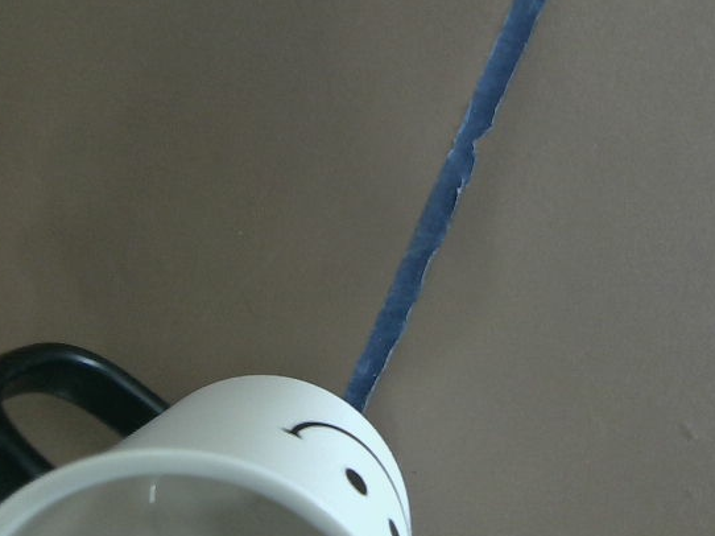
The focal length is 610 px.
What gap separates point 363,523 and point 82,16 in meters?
0.176

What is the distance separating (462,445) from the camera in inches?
8.13

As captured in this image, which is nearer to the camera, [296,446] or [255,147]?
[296,446]

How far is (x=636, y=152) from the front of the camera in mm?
198

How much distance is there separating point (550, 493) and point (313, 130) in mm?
145

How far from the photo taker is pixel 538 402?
0.673 ft

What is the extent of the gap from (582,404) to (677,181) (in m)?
0.080

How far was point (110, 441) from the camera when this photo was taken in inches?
8.22

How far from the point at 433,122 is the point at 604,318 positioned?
8.6cm

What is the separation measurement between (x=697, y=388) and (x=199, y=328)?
167 mm

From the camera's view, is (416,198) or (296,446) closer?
(296,446)

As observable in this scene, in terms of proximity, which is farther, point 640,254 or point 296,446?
point 640,254

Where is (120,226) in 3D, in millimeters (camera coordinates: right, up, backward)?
(-78, 14, -202)

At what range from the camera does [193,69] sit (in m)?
0.197

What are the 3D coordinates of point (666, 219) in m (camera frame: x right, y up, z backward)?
(0.101, 0.016, -0.200)

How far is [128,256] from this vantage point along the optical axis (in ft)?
0.665

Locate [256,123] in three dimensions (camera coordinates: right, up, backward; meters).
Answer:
(-0.033, 0.047, -0.199)

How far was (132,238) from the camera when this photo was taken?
202mm

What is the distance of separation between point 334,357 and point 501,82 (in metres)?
0.105

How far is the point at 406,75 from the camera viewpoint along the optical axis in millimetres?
197

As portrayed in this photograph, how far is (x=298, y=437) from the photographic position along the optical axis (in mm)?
137
